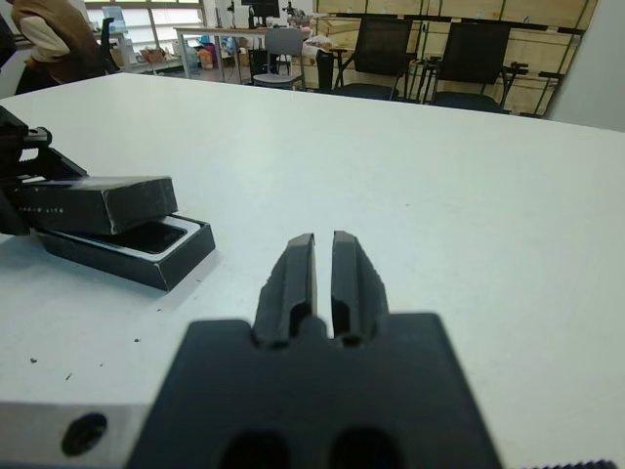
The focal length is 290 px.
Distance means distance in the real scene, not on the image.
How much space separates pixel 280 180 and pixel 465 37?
8.248ft

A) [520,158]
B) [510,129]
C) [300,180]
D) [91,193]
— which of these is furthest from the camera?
[510,129]

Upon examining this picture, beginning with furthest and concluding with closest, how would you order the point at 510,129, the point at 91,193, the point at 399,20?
the point at 399,20, the point at 510,129, the point at 91,193

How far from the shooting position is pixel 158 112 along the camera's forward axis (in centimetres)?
51.3

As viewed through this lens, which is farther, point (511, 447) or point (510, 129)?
point (510, 129)

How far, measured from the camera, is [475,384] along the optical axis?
14.1 cm

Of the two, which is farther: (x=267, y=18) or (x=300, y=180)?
(x=267, y=18)

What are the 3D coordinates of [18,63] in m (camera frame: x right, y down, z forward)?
(-1.906, -1.175, 1.695)

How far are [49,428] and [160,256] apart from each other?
0.304 ft

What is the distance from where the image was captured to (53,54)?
1.451 meters

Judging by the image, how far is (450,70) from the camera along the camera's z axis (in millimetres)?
2176

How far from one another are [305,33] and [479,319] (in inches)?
131.81

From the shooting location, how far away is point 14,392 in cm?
12.6

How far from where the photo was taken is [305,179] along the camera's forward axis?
0.316 meters

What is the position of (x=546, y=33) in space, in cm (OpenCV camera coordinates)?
(161.2, -155.9, 201.4)

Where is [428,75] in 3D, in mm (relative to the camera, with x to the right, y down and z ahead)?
(851, -1404, 2320)

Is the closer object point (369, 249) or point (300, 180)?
point (369, 249)

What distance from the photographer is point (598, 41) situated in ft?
5.973

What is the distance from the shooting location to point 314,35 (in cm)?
274.3

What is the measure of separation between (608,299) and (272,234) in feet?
0.787

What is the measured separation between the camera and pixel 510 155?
0.398 m

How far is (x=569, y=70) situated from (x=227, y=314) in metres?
2.977

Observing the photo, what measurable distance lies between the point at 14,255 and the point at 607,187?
574mm
